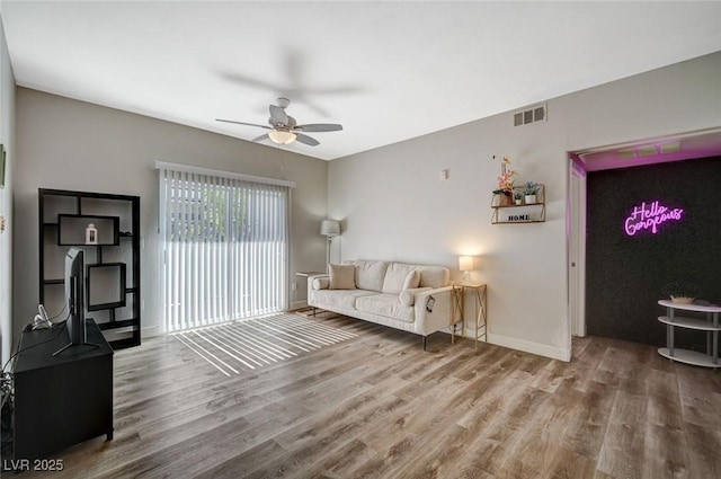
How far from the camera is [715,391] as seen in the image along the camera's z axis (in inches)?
106

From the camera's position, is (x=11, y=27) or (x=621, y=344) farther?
(x=621, y=344)

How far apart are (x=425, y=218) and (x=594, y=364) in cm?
269

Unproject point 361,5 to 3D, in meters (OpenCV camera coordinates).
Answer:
(0.00, -1.62, 2.14)

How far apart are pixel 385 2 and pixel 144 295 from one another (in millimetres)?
4326

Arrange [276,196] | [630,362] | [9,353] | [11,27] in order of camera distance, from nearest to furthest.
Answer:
[11,27] → [9,353] → [630,362] → [276,196]

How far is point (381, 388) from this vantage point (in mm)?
2773

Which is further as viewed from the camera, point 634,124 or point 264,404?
point 634,124

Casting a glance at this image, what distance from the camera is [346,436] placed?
209cm

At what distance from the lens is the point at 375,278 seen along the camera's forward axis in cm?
502

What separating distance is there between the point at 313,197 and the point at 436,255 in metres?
2.77

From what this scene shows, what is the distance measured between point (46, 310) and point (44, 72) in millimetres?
2458

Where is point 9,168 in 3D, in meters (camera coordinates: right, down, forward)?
(-3.11, -0.63, 2.73)

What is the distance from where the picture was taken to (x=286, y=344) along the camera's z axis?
3.88 meters

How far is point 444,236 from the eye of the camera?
454 centimetres

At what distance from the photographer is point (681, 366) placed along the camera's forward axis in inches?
127

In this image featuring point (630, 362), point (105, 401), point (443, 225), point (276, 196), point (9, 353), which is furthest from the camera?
point (276, 196)

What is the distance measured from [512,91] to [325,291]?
3.65 m

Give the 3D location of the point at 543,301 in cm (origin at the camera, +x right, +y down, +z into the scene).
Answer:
(213, 72, 359)

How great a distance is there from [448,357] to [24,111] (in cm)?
536

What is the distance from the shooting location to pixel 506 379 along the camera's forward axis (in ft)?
9.78

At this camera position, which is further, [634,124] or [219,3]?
[634,124]

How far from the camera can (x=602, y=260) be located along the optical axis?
4.32m
